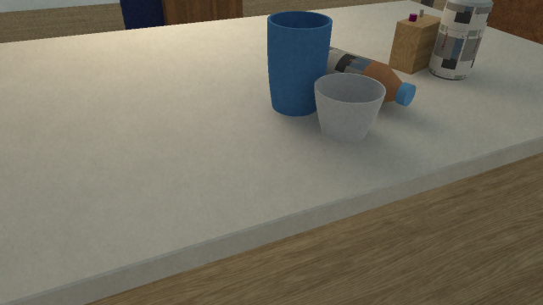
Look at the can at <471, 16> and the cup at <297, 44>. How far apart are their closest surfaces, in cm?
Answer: 22.1
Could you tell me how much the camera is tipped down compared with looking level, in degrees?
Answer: 35
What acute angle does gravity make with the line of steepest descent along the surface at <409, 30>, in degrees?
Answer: 0
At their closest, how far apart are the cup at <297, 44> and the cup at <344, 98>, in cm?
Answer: 0.9
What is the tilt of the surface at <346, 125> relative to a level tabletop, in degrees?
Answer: 76
